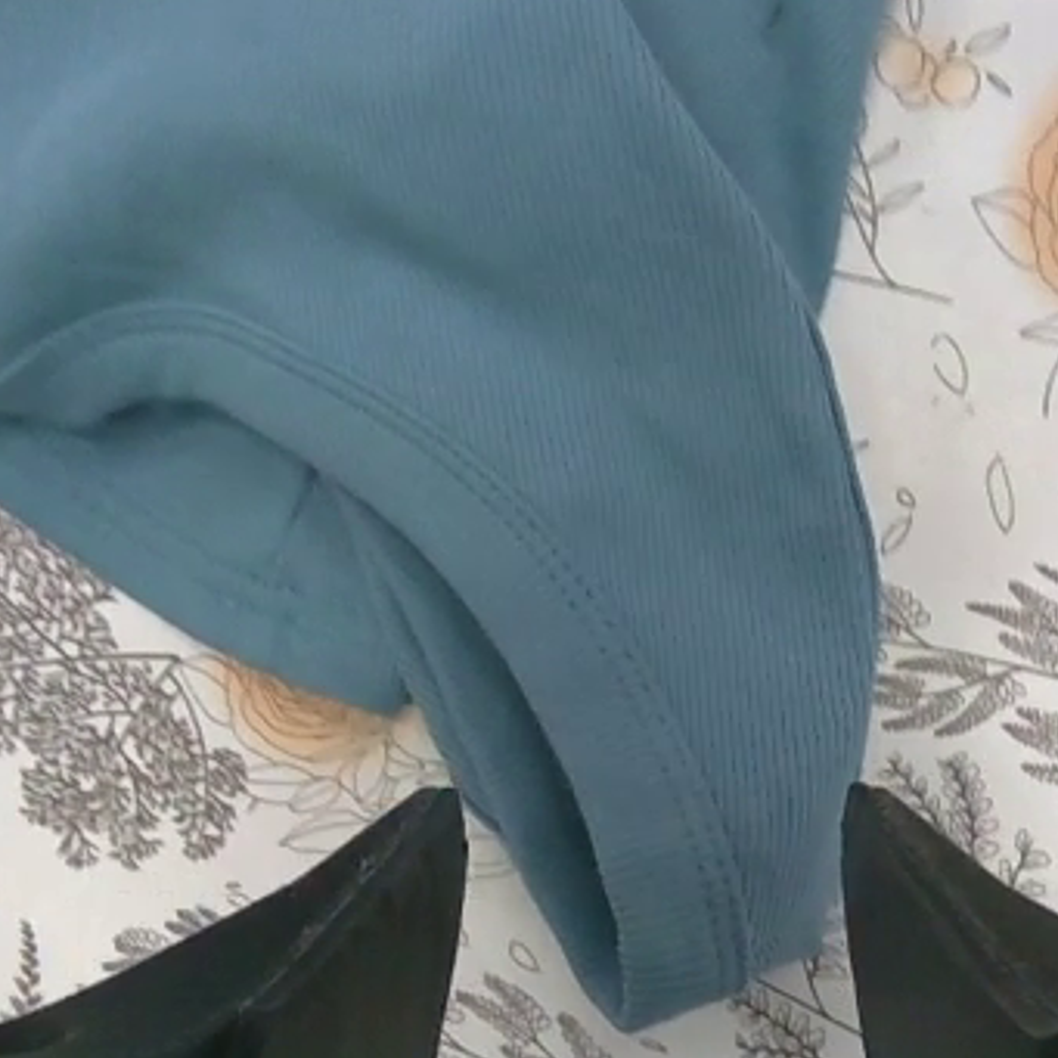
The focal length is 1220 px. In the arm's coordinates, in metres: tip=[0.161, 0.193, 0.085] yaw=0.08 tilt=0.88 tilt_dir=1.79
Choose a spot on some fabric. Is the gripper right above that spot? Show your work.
Fabric: at (345, 262)
Spot straight below the gripper: (696, 786)
Offset right in the image ≈ -0.053 m
Offset up in the image ≈ 0.080 m
Image right, in the arm's axes = (cos(yaw), sin(yaw)) = (cos(0.08), sin(0.08)) = (0.997, 0.080)
Image up, in the arm's axes = (-sin(yaw), cos(yaw)) = (-0.080, 0.997)
Move = offset right × image right + offset up × image up = -0.053 × (0.997, 0.080) + 0.080 × (-0.080, 0.997) = (-0.059, 0.076) m
Target = tip + move = (0.161, 0.193) + (-0.059, 0.076) = (0.102, 0.269) m
Length of the move = √((-0.059)² + 0.076²) = 0.096 m
Lined up (within 0.02 m)? 0.096 ≥ 0.02, so no
